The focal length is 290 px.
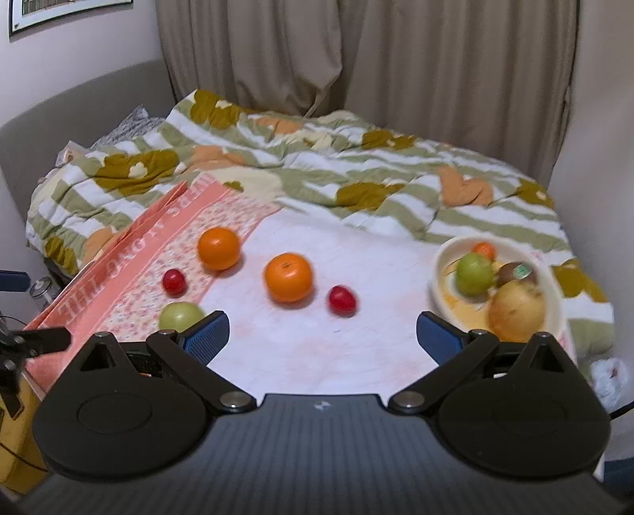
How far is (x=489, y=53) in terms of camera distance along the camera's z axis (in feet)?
3.134

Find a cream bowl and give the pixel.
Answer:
[444, 285]

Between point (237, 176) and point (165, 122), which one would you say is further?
point (165, 122)

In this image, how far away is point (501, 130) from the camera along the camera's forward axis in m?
1.188

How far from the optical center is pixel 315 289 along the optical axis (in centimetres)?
35.1

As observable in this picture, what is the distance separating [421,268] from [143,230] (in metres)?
0.420

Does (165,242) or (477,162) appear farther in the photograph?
(477,162)

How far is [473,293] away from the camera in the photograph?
1.053 ft

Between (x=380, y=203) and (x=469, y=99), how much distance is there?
2.854ft

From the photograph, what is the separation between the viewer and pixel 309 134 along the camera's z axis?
1122 millimetres

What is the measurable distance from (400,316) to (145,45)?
1820 mm

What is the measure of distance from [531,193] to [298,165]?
87.7 centimetres

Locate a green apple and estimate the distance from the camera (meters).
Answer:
(474,274), 0.312 meters

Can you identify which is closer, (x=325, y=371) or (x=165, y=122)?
(x=325, y=371)

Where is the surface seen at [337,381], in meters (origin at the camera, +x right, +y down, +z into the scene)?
(0.016, 0.132, 0.263)

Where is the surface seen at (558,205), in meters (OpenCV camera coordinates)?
(1.058, -0.169, 0.987)

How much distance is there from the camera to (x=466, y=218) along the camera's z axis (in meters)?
0.800

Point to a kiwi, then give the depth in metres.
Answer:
(515, 273), 0.314 metres

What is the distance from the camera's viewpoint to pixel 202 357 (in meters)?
0.100

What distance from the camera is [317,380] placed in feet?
0.863

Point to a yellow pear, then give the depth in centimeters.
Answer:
[516,310], 25.9 centimeters
